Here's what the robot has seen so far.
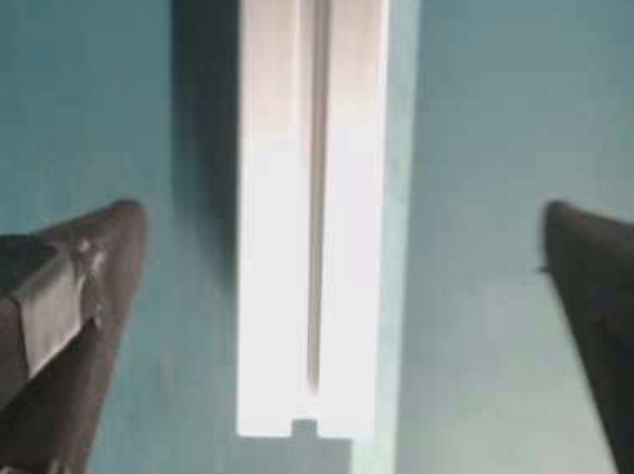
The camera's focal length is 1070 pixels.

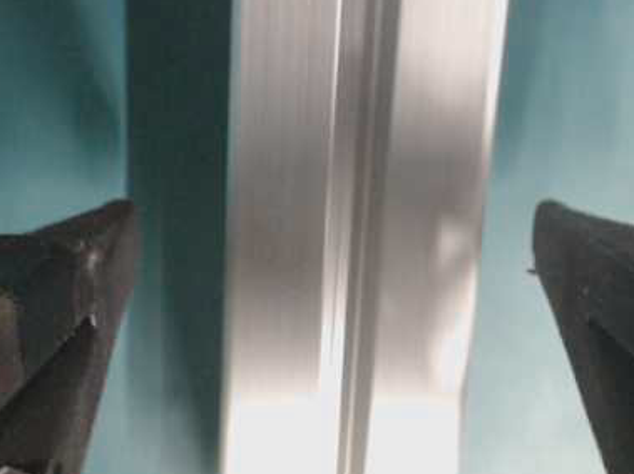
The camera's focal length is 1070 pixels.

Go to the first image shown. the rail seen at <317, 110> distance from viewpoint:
211mm
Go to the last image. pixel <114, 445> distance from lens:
190mm
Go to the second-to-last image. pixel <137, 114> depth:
264mm
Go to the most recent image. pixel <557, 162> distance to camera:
169mm
